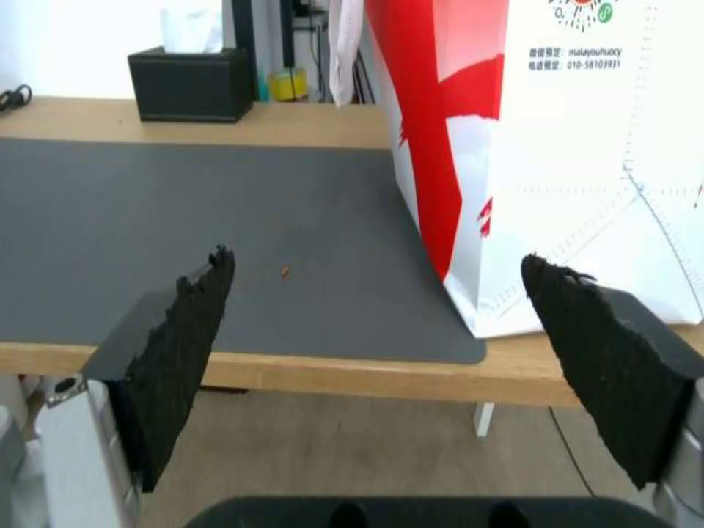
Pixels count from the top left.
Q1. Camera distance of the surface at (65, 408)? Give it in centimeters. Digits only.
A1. 6.6

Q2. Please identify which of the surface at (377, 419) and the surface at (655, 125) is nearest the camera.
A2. surface at (655, 125)

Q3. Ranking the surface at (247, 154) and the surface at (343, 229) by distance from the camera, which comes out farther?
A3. surface at (247, 154)

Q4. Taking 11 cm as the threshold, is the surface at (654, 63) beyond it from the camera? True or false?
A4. true

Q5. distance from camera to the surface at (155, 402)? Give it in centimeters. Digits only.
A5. 8.2

